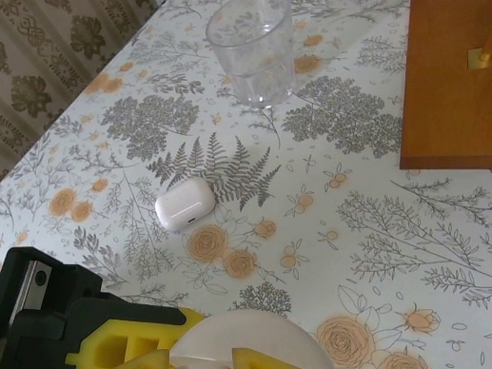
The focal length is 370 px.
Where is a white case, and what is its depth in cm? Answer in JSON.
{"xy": [187, 202], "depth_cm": 36.3}
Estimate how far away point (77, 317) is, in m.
0.124
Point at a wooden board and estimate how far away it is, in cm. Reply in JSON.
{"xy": [450, 118], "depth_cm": 30.3}
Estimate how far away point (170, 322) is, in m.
0.122
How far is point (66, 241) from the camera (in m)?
0.433
